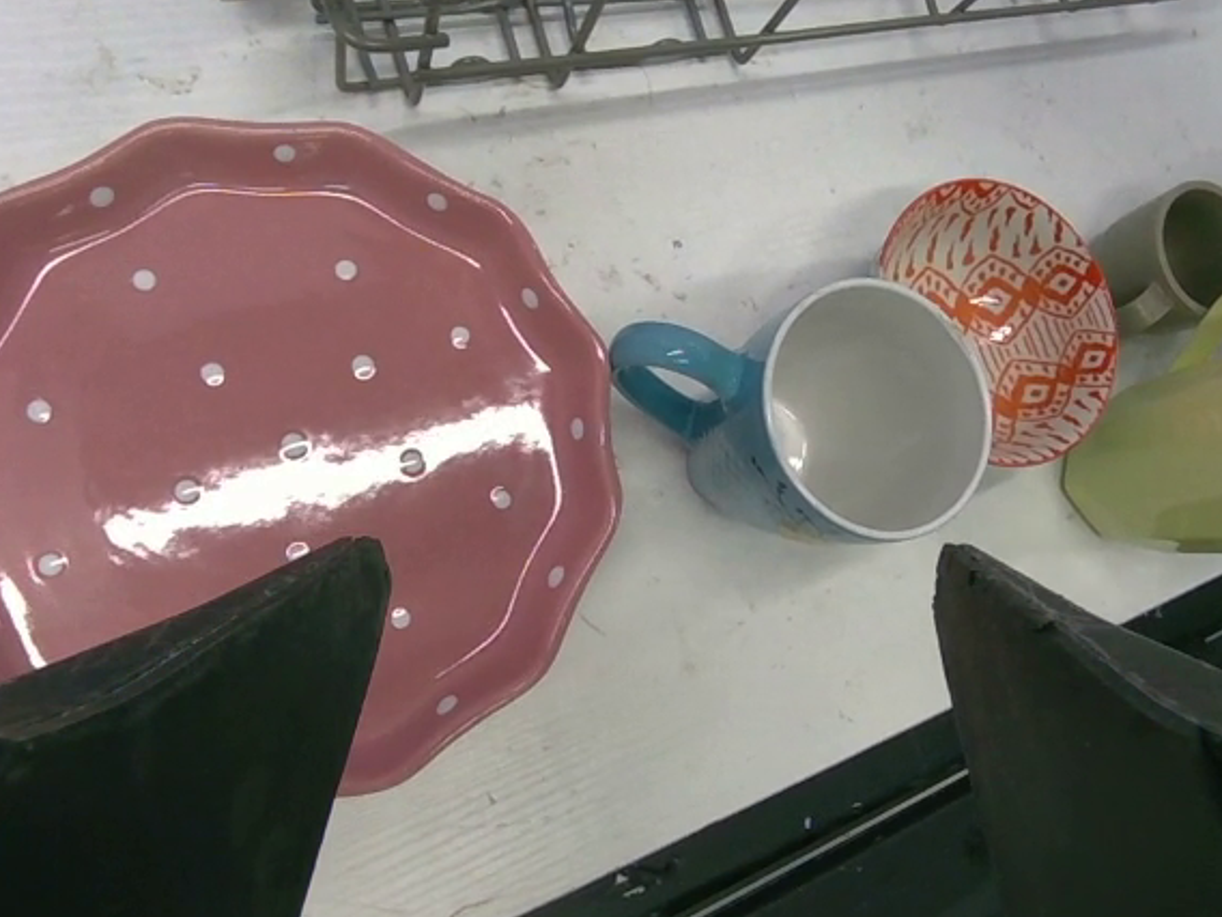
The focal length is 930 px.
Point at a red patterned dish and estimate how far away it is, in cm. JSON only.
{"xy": [982, 248], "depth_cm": 40.9}
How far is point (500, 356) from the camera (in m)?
0.296
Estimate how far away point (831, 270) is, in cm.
41.1
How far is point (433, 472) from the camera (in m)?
0.286
